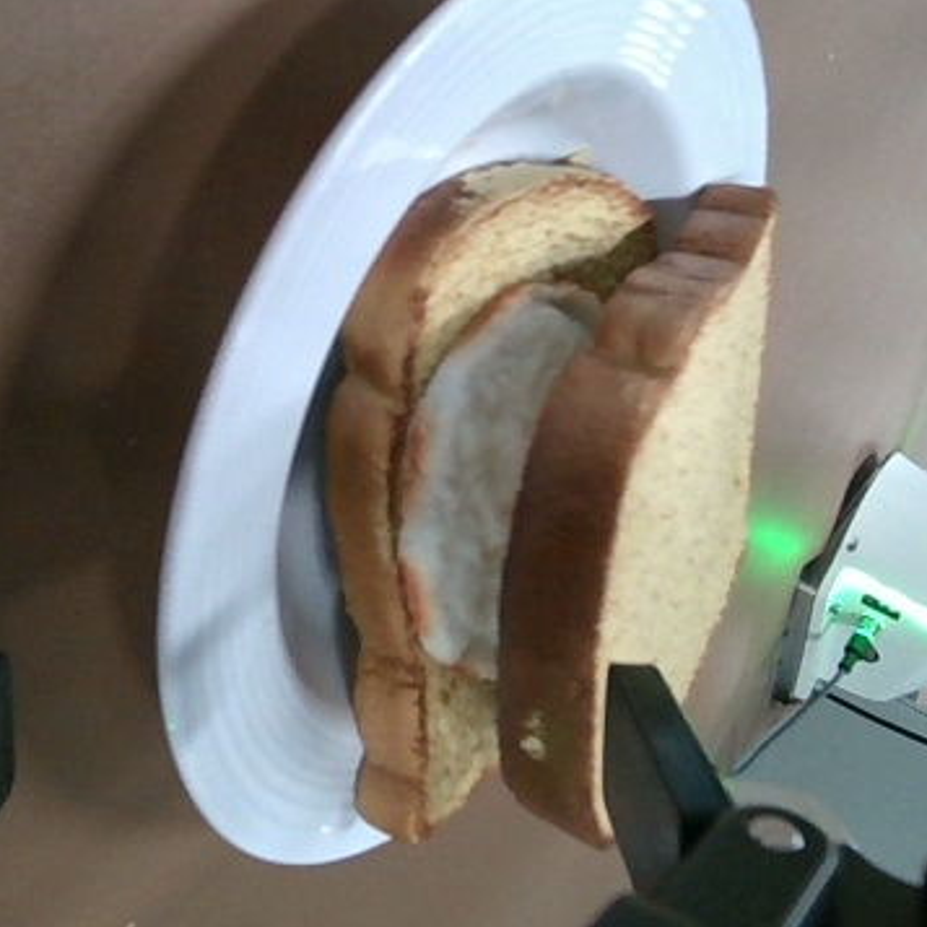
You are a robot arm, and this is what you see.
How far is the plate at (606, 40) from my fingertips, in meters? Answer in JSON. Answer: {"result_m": 0.14}
